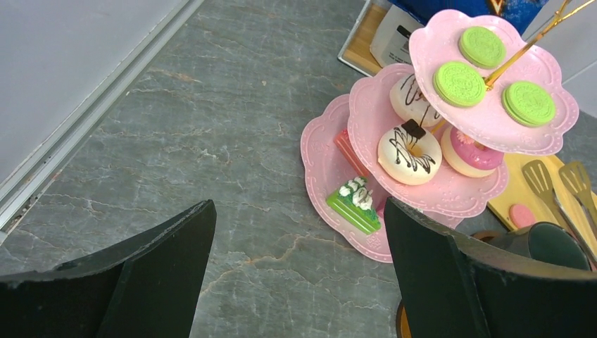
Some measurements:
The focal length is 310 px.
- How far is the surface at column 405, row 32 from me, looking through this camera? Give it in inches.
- 18.5 in from the camera.
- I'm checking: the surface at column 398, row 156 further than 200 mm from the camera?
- Yes.
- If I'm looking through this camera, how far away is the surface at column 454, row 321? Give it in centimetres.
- Its depth is about 8.5 cm.
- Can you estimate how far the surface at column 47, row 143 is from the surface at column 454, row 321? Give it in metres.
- Roughly 0.483 m in a straight line.
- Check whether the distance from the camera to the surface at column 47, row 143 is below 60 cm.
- Yes.
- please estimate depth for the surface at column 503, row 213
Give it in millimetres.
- That's 482 mm.
